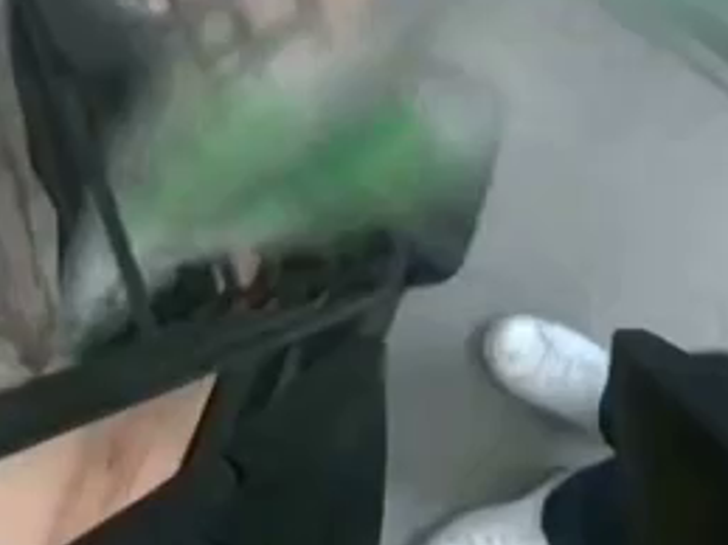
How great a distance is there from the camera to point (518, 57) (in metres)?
1.300

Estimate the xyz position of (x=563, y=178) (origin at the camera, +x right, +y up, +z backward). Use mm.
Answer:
(299, 141, -1339)

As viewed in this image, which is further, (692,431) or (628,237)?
(628,237)

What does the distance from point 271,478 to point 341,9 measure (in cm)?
19.8

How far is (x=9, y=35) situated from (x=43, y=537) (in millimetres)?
108

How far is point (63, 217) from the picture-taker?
19.9cm

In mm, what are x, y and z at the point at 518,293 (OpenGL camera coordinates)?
(219, -28, -1275)

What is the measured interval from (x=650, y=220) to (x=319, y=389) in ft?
4.635

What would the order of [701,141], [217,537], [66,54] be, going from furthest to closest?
[701,141] → [66,54] → [217,537]

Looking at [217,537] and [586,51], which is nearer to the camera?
[217,537]

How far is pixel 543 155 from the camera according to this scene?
4.340ft

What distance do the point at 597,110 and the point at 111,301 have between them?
1.275 metres

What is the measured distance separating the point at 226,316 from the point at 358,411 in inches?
4.99

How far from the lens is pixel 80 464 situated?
0.680 ft

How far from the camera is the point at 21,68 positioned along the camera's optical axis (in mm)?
197

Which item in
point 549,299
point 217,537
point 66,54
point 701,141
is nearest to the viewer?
point 217,537

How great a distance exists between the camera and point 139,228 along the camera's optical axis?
0.677 feet

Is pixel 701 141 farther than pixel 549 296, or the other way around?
pixel 701 141

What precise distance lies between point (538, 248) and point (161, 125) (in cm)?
112.8

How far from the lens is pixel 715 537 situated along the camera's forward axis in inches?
3.05

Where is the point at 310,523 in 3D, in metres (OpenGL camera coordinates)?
(-0.004, -0.018, -0.067)

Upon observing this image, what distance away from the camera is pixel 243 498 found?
0.220 feet

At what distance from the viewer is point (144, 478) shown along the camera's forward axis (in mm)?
212
